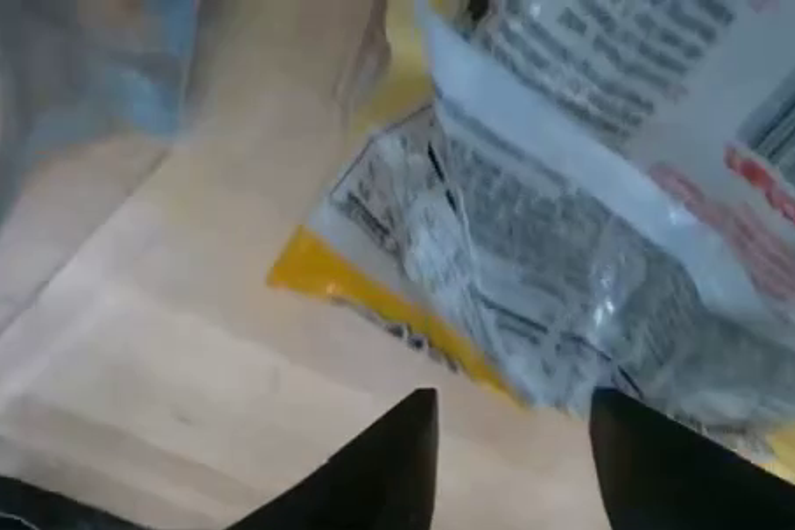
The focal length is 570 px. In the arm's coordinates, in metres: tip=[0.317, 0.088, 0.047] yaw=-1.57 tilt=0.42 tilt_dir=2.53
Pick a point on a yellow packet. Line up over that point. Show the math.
Yellow packet: pixel (646, 264)
Where the gripper would land: (545, 321)
Gap right in the picture ≈ 0.020 m
Gap up in the picture ≈ 0.014 m
Picture right, in the arm's axes = (cos(yaw), sin(yaw)) = (cos(-1.57), sin(-1.57)) = (0.001, -1.000)
Picture up, in the arm's axes = (-sin(yaw), cos(yaw)) = (1.000, 0.001)
Move = gap right * picture right + gap up * picture up = 0.020 * (0.001, -1.000) + 0.014 * (1.000, 0.001) = (0.014, -0.020) m
New position = tip + move = (0.317, 0.088) + (0.014, -0.020) = (0.331, 0.068) m
Distance to move = sqrt(0.014^2 + (-0.020)^2) = 0.024 m
Lined up before moving (within 0.02 m)? 0.024 >= 0.02, so no
